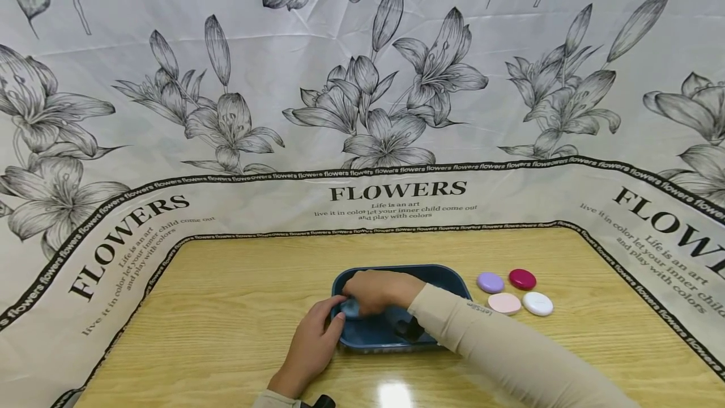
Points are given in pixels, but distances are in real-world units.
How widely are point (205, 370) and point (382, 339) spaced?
0.303 meters

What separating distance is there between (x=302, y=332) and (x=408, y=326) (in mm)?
165

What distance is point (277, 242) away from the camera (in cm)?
69.4

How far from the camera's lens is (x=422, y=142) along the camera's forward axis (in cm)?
52.4

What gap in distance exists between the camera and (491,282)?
0.567 metres

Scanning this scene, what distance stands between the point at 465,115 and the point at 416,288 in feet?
1.124

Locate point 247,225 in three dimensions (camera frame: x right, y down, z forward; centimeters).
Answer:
(-25.7, 5.8, 67.6)

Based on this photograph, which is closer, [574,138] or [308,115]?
[308,115]

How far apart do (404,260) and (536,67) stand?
1.511ft

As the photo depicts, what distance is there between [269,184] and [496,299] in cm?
51.8

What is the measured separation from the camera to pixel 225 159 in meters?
0.540

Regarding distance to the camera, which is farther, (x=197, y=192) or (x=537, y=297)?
(x=197, y=192)

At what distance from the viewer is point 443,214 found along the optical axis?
2.158ft

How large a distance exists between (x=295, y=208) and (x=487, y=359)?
46.7 centimetres

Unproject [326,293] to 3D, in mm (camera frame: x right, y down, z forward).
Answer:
(-52, 207, 567)

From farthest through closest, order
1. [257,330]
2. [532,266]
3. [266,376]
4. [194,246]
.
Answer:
[194,246] → [532,266] → [257,330] → [266,376]

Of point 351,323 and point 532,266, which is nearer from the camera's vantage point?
point 351,323

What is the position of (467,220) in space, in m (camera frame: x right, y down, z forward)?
(0.284, 0.044, 0.667)

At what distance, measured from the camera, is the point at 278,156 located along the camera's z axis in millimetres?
531

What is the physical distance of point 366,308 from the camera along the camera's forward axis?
17.18 inches

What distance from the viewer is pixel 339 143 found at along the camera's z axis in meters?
0.518

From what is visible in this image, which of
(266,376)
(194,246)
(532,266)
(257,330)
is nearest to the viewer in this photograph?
(266,376)

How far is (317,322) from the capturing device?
438 millimetres
